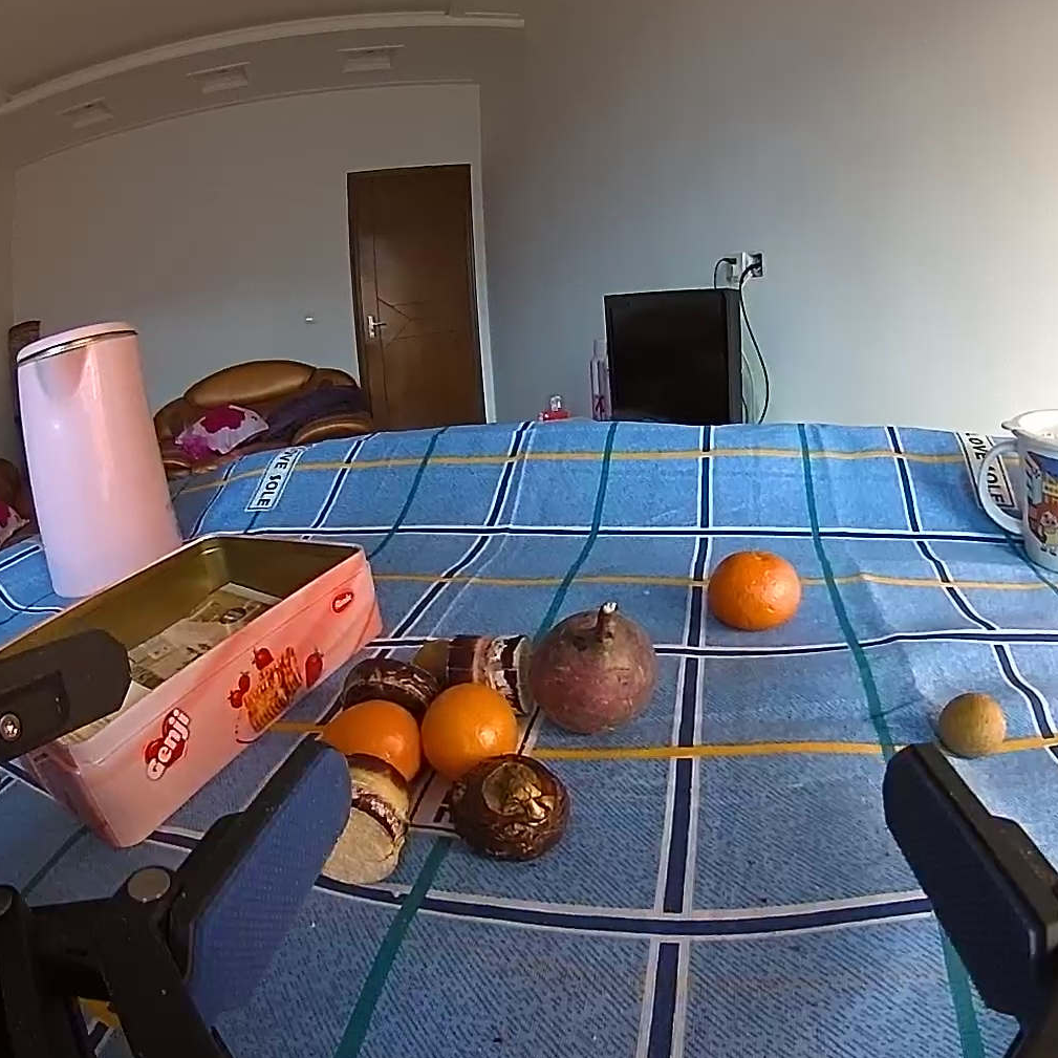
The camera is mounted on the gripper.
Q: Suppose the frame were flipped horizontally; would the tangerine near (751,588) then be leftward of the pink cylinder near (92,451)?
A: yes
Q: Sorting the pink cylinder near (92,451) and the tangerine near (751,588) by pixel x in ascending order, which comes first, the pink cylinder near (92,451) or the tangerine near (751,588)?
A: the pink cylinder
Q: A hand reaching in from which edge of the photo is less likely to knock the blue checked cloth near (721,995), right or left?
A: left
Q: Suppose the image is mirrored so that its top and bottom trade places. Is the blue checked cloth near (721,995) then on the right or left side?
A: right
